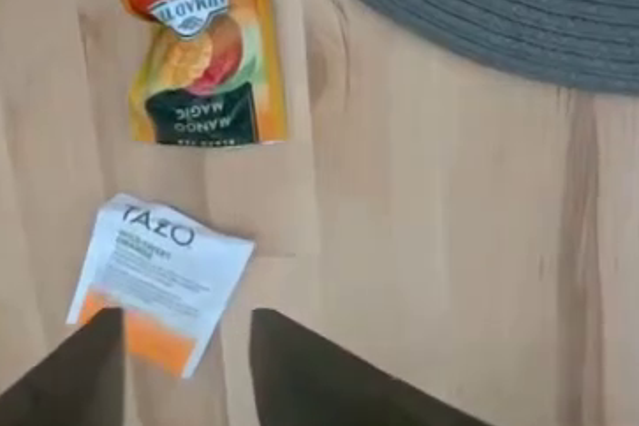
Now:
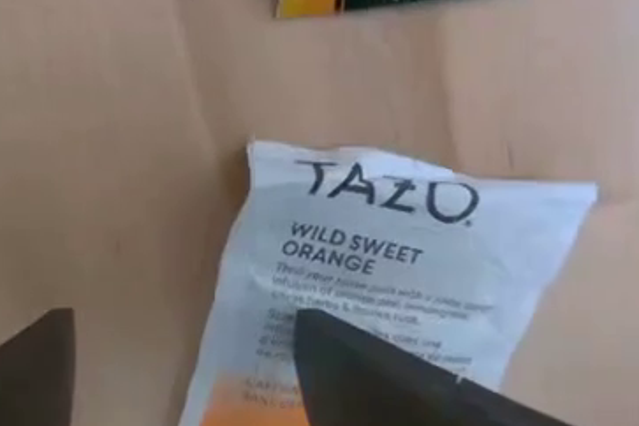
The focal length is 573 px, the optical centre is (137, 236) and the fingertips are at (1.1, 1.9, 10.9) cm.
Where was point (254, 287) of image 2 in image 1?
[105, 253]
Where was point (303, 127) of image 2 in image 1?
[141, 190]
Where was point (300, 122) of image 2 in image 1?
[139, 187]
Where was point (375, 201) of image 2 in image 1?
[150, 228]
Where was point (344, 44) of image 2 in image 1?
[160, 157]
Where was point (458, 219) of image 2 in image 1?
[185, 244]
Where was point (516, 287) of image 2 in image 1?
[219, 281]
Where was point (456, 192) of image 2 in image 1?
[184, 232]
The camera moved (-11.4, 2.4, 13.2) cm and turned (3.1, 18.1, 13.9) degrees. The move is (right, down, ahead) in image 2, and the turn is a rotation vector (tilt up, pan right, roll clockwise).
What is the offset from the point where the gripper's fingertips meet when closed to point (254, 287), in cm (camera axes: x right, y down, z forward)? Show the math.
Match in image 1: (105, 253)
Lens distortion: small
With the camera's turn undone = (105, 253) rotated by (-3.1, -18.1, -13.9) degrees = (-75, 317)
Shift in x = -75 - 254 = -329 px
Pixels from centre = -75 - 137 = -212 px
Depth = (focal length * move right - pixels from centre * move ahead) / shift = (573 * (-11.4) - (-212) * 13.2) / (-329) = (-6532.2 - (-2798.4)) / (-329) = -3733.8 / (-329) = 11.3 cm
Right of the camera = (x - centre x) * depth / focal length = (254 - 137) * 11.3 / 573 = 2.3 cm
Down from the camera = (y - centre y) * depth / focal length = (287 - 236) * 11.3 / 573 = 1.0 cm
From the fingertips = (right, down, depth) - fingertips = (2.3, 1.0, 11.3) - (1.1, 1.9, 10.9) = (1.2, -0.9, 0.4) cm
Between the fingers? maybe
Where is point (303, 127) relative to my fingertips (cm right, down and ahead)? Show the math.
Match in image 1: (141, 190)
Lens distortion: small
With the camera's turn undone = (141, 190) rotated by (-3.1, -18.1, -13.9) degrees = (-52, 243)
Shift in x = -52 - 303 = -355 px
Pixels from centre = -52 - 137 = -189 px
Depth = (focal length * move right - pixels from centre * move ahead) / shift = (573 * (-11.4) - (-189) * 13.2) / (-355) = (-6532.2 - (-2494.8)) / (-355) = -4037.4 / (-355) = 11.4 cm
Right of the camera = (x - centre x) * depth / focal length = (303 - 137) * 11.4 / 573 = 3.3 cm
Down from the camera = (y - centre y) * depth / focal length = (127 - 236) * 11.4 / 573 = -2.2 cm
From the fingertips = (right, down, depth) - fingertips = (3.3, -2.2, 11.4) - (1.1, 1.9, 10.9) = (2.2, -4.1, 0.5) cm
Between the fingers? no
